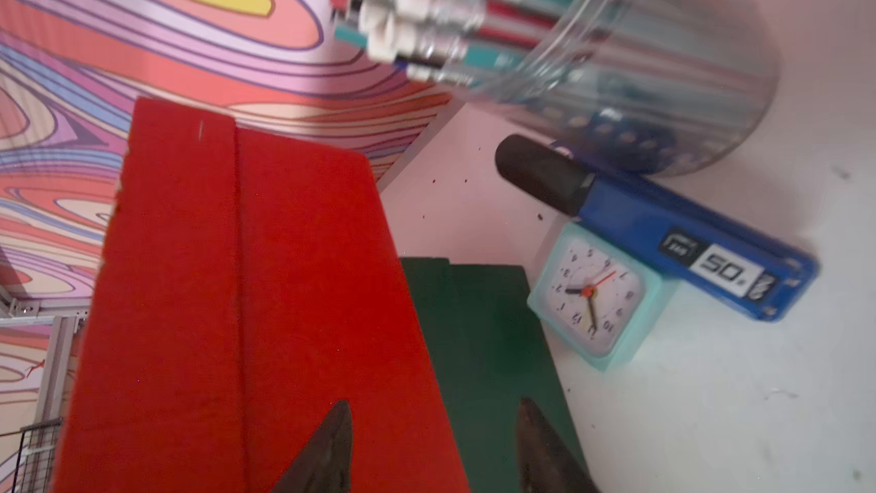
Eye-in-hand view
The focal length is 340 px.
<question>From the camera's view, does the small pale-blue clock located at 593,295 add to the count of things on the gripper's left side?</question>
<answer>No.</answer>
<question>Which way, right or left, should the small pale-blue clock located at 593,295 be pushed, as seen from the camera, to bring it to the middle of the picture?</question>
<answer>Left.</answer>
